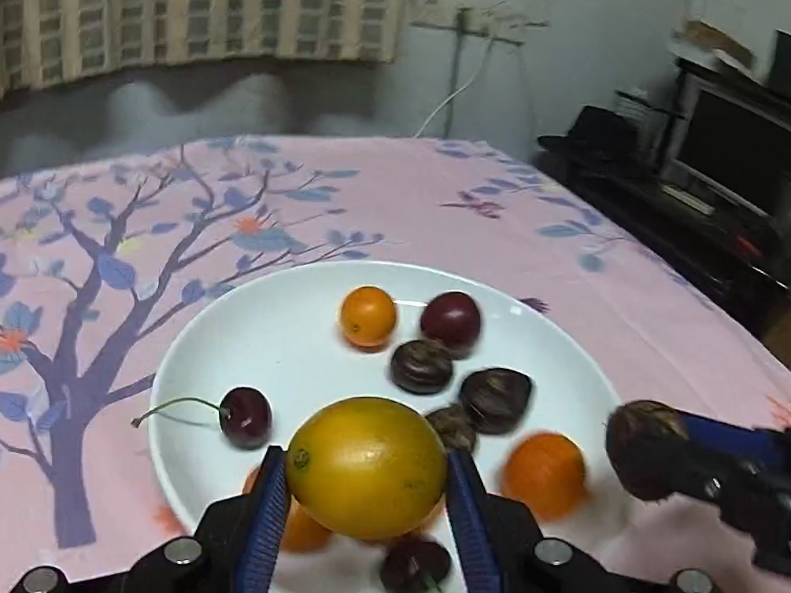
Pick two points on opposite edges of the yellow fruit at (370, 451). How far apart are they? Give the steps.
Actual size ≈ 3.8 cm
Endpoints: (347, 536), (385, 398)
Apparent size = √((385 − 347)² + (536 − 398)²) = 143 px
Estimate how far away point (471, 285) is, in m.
0.336
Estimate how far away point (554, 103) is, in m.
1.199
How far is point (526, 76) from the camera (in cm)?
113.1
